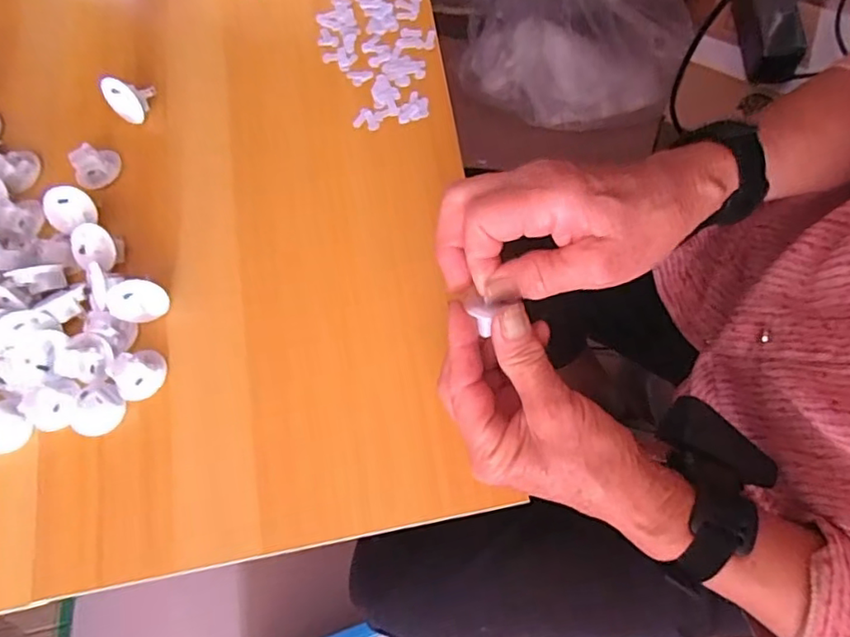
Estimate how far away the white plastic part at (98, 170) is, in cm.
41.0
